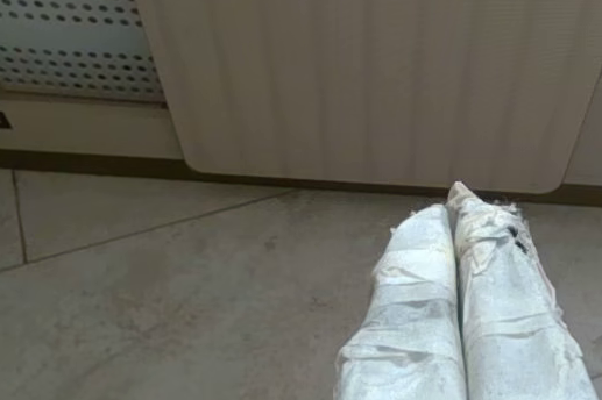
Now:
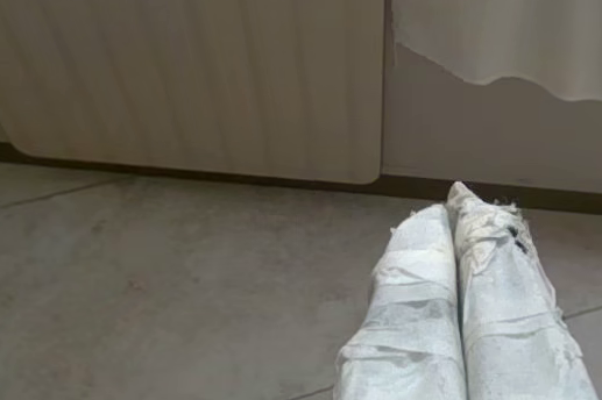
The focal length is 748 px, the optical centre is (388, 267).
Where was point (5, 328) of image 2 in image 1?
[195, 348]
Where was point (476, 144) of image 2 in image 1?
out of view
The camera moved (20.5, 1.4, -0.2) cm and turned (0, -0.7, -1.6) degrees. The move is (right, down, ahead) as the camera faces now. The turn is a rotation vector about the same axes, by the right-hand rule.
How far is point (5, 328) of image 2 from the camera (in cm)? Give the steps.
Match in image 1: (195, 348)
Lens distortion: small
Without the rotation = (195, 348) rotated by (0, 0.7, 1.6) degrees = (203, 342)
Disparity in x = 203 - 5 = 198 px
Pixels from centre = 203 - 388 = -185 px
Depth = (focal length * move right - pixels from centre * move ahead) / disparity = (748 * 20.5 - (-185) * (-0.2)) / 198 = (15334 - 37) / 198 = 15297 / 198 = 77.3 cm
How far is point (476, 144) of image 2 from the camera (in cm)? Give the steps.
Match in image 1: out of view, so can't triangulate
Estimated depth: about 76.7 cm
